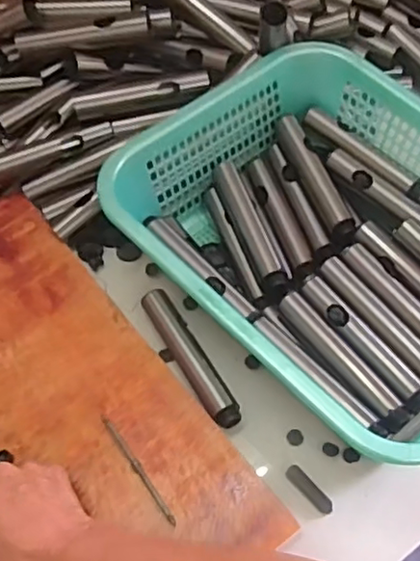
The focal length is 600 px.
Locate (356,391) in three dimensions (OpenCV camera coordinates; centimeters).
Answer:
(12.3, 9.4, 48.8)

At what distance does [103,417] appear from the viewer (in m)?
0.518

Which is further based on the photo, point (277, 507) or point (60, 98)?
point (60, 98)

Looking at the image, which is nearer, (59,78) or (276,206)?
(276,206)

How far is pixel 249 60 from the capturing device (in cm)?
66.7

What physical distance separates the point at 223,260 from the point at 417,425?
0.825 ft

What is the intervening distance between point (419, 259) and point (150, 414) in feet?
0.925

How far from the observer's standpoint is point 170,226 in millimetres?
603

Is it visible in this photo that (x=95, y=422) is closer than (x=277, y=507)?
No

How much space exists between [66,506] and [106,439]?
0.087 metres

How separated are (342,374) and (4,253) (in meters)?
0.354

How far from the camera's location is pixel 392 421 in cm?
46.5

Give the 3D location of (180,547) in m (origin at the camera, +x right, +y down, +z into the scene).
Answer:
(-0.020, 0.175, 0.370)

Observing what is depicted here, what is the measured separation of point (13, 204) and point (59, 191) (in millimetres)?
48

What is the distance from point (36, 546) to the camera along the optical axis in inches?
15.43

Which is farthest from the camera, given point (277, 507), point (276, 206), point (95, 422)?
point (276, 206)

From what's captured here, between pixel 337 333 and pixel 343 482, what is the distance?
0.421ft

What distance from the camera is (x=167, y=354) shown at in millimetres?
567

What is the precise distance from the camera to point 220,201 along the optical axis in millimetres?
633

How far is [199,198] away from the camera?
0.657 metres

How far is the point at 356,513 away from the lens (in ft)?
1.533

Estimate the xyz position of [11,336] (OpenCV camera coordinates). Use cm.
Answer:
(-18.1, 5.7, 57.6)

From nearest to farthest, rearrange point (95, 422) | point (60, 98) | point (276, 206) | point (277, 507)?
point (277, 507), point (95, 422), point (276, 206), point (60, 98)
